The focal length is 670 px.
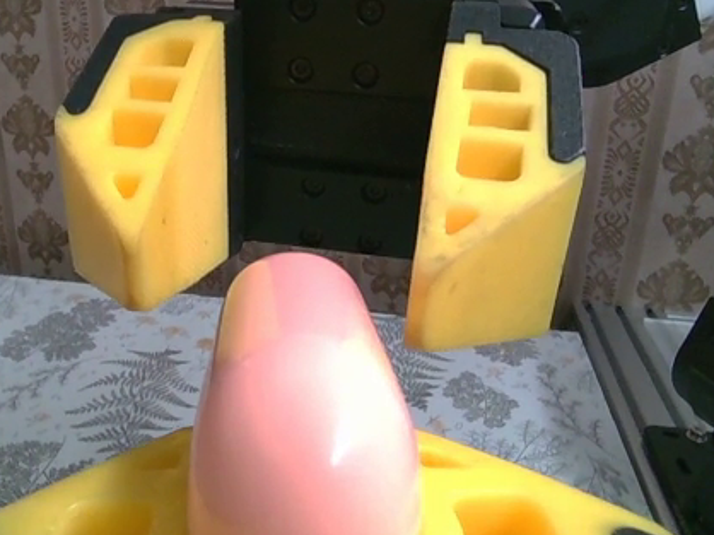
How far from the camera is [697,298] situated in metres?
0.709

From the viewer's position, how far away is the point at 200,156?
0.423 ft

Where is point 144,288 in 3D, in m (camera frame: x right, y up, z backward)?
(-0.034, -0.003, -0.105)

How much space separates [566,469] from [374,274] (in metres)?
0.309

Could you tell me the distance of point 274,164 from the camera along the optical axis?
0.171 meters

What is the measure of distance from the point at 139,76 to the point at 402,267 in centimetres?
61.6

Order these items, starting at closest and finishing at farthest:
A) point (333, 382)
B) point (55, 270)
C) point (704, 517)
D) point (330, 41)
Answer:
point (333, 382) < point (330, 41) < point (704, 517) < point (55, 270)

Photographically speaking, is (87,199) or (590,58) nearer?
(87,199)

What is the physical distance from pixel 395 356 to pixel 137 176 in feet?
1.701

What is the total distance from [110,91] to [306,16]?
5.2 cm

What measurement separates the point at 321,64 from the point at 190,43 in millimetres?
36

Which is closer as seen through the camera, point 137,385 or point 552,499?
point 552,499

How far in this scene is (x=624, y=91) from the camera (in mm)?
632

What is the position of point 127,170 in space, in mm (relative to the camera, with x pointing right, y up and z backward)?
(-39, 16, -109)

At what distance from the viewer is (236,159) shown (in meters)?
0.161

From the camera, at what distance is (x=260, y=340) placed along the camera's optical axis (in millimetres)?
69

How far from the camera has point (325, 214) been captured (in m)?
0.177

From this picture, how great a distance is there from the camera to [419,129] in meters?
0.164

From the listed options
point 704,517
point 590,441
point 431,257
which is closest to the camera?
point 431,257

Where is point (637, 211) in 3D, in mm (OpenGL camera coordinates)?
(273, 56, -678)

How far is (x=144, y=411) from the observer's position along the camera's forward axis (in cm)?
52.0

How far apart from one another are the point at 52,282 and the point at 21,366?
0.169m

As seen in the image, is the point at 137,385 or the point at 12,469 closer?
the point at 12,469
